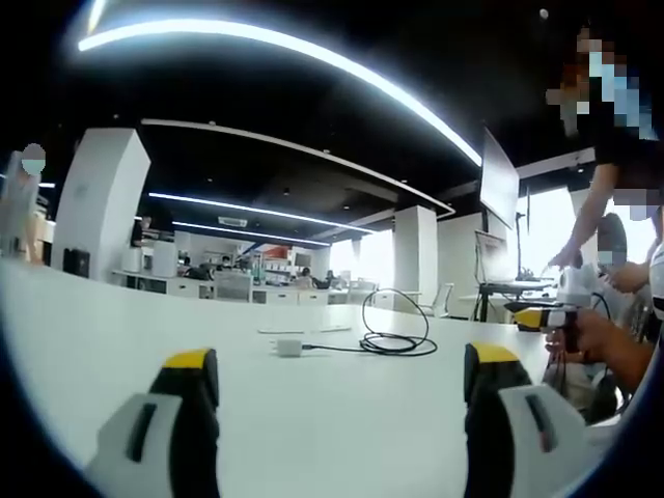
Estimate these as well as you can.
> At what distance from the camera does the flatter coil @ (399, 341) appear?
21.1 inches
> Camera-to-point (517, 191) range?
39.2 inches
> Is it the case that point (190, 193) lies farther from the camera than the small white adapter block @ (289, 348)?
yes
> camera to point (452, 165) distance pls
141.6 inches
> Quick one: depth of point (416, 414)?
7.8 inches
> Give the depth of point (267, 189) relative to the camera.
185.9 inches
